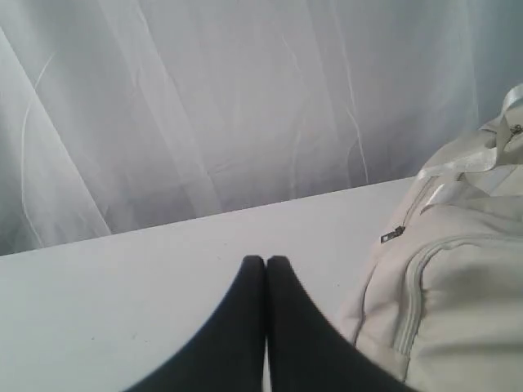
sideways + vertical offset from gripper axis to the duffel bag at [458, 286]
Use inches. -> 5.5 in to the right, 4.0 in down
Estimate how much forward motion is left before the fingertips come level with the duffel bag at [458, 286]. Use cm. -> 14.2 cm
